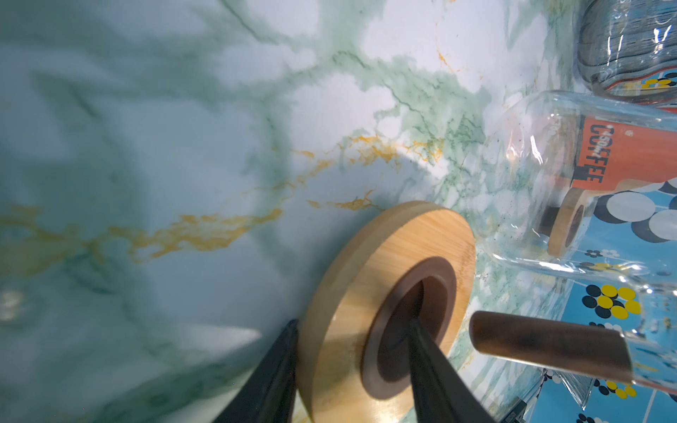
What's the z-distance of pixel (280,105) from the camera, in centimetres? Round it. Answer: 7 centimetres
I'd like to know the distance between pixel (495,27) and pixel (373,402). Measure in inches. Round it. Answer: 7 inches
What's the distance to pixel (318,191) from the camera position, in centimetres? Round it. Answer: 9 centimetres
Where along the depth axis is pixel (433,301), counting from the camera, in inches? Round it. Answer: 5 inches
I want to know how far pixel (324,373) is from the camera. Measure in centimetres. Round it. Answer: 7 centimetres
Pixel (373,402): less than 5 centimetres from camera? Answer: nope
